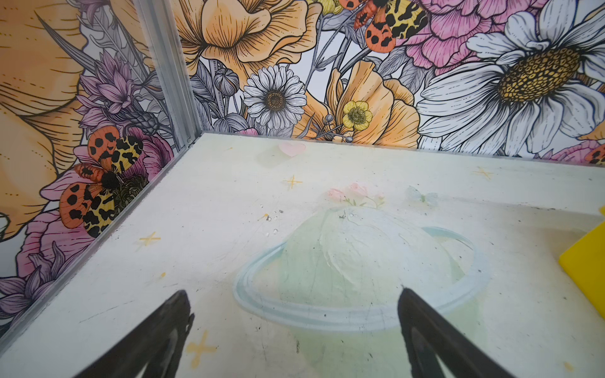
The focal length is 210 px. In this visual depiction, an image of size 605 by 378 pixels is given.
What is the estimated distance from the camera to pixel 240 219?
0.274 metres

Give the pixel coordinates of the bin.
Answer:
[586, 261]

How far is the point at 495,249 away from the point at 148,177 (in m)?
0.529

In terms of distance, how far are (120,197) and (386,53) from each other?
486 millimetres

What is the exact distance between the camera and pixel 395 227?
0.271 m

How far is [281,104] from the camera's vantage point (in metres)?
0.437

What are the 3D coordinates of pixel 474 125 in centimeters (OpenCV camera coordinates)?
(34.6, -10.4, 41.0)

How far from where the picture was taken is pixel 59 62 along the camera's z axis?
0.237 metres

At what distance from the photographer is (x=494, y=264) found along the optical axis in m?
0.236

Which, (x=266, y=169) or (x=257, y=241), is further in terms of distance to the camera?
(x=266, y=169)

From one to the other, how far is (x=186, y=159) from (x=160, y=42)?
0.637 feet

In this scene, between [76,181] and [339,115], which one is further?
[339,115]

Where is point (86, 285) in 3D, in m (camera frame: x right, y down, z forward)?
(-0.203, 0.093, 0.206)

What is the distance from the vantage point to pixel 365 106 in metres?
0.417

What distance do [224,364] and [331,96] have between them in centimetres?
40.3

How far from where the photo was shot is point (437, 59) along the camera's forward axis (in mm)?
356

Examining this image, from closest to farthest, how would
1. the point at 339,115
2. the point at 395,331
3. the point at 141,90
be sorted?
1. the point at 395,331
2. the point at 141,90
3. the point at 339,115

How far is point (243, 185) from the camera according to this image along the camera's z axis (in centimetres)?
32.4
